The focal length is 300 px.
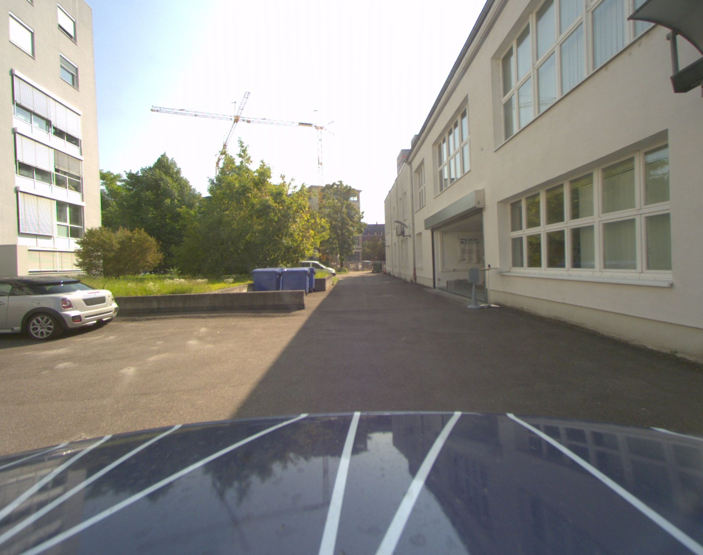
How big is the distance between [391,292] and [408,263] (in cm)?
781

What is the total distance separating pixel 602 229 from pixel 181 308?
10.6 meters

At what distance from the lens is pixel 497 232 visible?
8.71m

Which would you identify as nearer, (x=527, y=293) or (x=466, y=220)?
(x=527, y=293)

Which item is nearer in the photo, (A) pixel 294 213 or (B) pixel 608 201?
(B) pixel 608 201

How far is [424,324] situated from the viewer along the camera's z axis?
7.35m

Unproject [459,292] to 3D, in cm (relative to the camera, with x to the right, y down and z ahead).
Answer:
(537, 71, 1468)

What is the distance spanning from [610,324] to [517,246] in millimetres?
4062

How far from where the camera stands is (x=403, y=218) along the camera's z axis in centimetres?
2346

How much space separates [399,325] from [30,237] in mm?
21120

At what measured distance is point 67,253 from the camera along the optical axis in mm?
18773

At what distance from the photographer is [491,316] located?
315 inches

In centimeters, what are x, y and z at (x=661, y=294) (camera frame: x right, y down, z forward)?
(455, 25, 427)

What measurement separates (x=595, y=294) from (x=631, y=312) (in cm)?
71

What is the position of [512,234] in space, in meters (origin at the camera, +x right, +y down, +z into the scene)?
(4.70, -1.28, 8.50)

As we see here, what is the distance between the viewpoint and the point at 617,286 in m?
5.10

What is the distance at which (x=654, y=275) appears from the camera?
478 cm

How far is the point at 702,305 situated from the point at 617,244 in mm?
2156

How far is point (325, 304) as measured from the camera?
473 inches

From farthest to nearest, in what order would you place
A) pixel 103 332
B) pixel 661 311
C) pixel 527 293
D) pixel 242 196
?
1. pixel 242 196
2. pixel 103 332
3. pixel 527 293
4. pixel 661 311

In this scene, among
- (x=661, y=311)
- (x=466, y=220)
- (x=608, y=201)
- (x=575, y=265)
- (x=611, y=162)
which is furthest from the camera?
(x=466, y=220)

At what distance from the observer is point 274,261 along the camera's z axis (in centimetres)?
1921

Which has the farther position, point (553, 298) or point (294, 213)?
point (294, 213)
